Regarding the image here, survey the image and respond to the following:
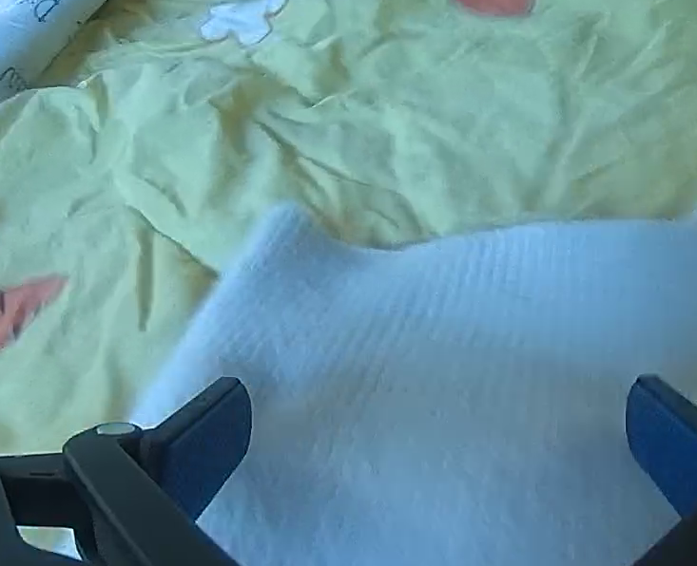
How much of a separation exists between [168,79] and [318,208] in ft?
0.432

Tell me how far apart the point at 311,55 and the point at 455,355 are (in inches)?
9.48

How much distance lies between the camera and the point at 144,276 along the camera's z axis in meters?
0.257

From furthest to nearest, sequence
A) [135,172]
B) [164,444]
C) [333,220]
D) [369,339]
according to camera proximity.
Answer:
[135,172]
[333,220]
[369,339]
[164,444]

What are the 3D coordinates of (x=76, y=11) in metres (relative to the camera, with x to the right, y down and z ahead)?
(-0.191, -0.179, 0.436)

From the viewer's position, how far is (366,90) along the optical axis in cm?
33.5

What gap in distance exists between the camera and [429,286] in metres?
0.195

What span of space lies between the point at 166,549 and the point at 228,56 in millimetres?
352

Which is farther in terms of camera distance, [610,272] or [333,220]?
[333,220]

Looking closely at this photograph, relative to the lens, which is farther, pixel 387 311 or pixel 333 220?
pixel 333 220

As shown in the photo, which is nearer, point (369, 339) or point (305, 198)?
point (369, 339)

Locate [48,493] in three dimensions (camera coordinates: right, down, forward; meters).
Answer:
(-0.043, 0.030, 0.091)

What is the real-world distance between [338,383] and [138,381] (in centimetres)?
7.8

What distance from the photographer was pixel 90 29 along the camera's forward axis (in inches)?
18.03

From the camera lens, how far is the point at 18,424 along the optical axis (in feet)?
0.706

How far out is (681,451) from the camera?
0.105 meters

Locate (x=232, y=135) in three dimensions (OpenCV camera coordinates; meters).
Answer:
(-0.052, -0.065, 0.309)

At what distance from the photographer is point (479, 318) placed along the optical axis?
0.181 meters

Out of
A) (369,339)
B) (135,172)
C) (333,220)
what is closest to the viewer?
(369,339)

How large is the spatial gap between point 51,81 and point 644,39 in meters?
0.358

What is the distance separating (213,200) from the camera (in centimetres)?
28.0

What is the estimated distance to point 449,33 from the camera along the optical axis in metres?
0.366
